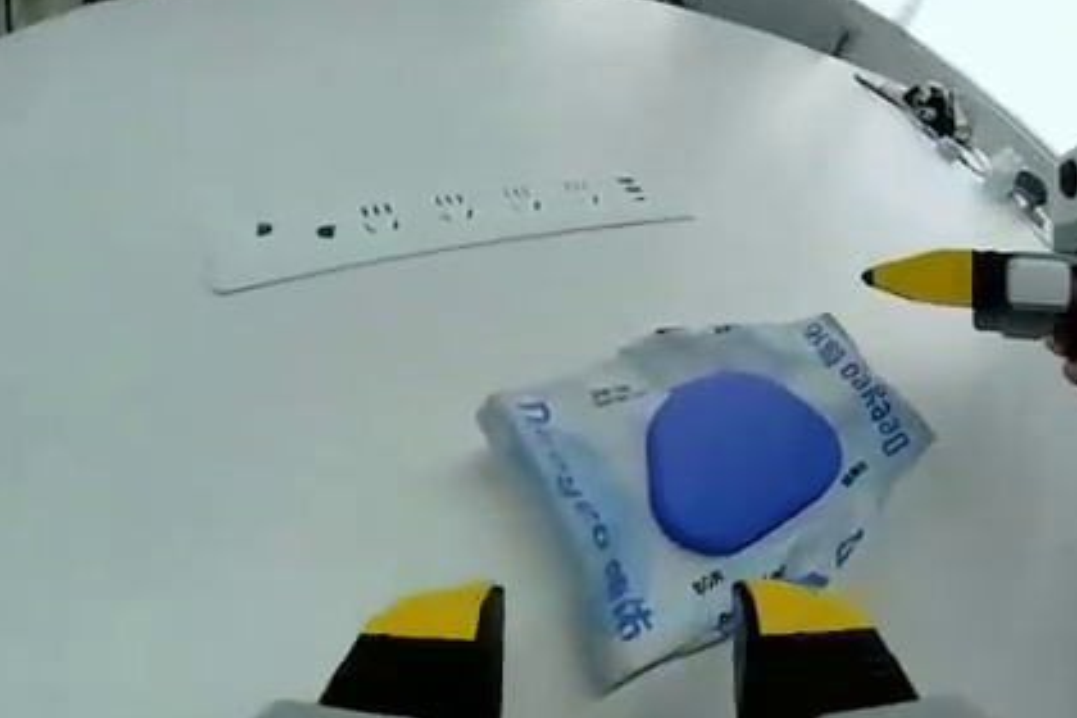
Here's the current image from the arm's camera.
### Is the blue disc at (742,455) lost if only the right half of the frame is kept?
no

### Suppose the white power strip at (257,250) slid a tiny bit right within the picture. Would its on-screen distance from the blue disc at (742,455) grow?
no

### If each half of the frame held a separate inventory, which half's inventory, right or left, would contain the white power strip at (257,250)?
left

